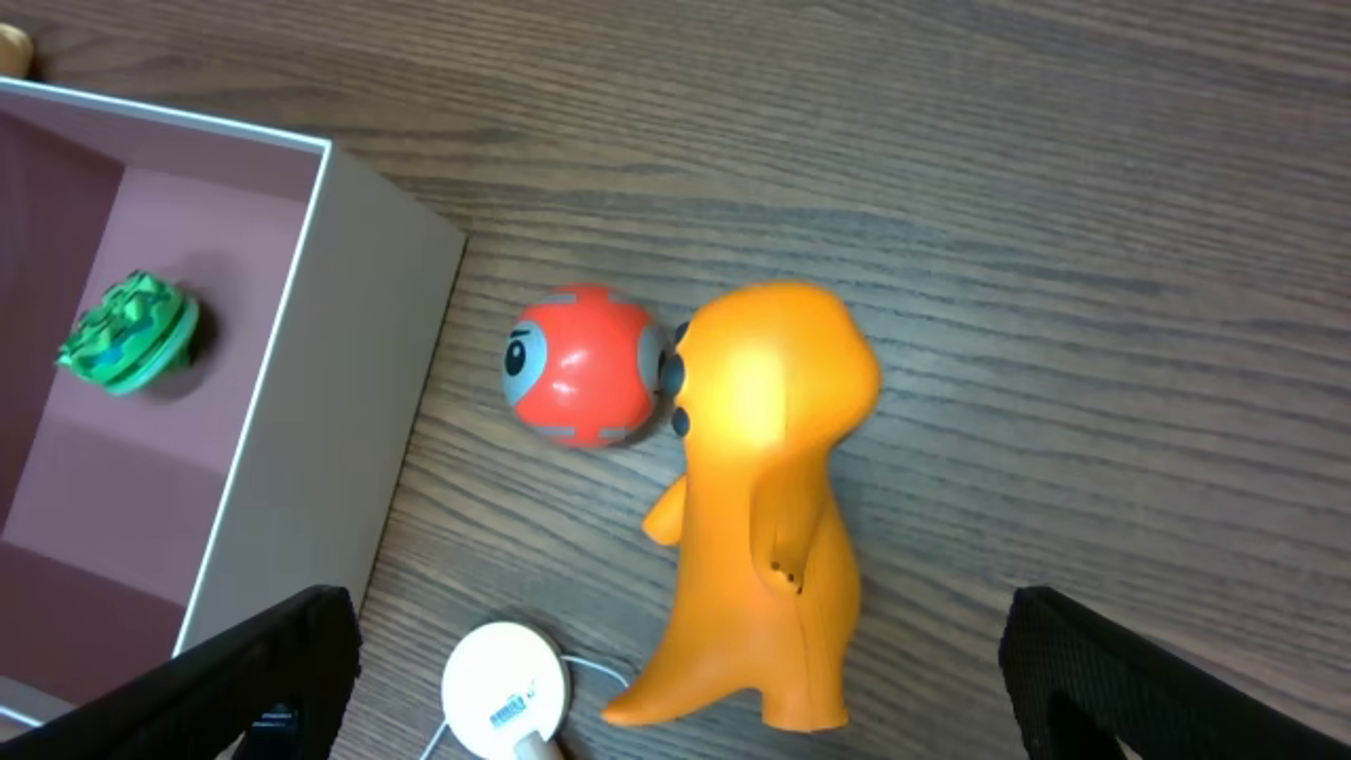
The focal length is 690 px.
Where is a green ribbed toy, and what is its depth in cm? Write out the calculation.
Position in the image: (123, 347)
Endpoints: (105, 388), (168, 283)
Span in pixels = √((168 - 105)² + (388 - 283)²) = 122 px
True span ≈ 4.9 cm
Depth = focal length × true span / span in pixels = 690 × 4.9 / 122 = 27.7 cm
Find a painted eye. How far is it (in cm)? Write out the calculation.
Position in the image: (528, 347)
Endpoints: (514, 403), (534, 323)
Span in pixels = √((534 - 514)² + (403 - 323)²) = 82 px
True span ≈ 2.8 cm
Depth = focal length × true span / span in pixels = 690 × 2.8 / 82 = 23.6 cm
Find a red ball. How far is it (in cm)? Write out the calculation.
Position in the image: (583, 357)
Endpoints: (567, 444), (598, 285)
Span in pixels = √((598 - 567)² + (444 - 285)²) = 162 px
True span ≈ 5.6 cm
Depth = focal length × true span / span in pixels = 690 × 5.6 / 162 = 23.9 cm
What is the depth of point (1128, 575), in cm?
23.8
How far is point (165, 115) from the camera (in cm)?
22.8
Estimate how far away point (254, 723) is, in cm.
7.4
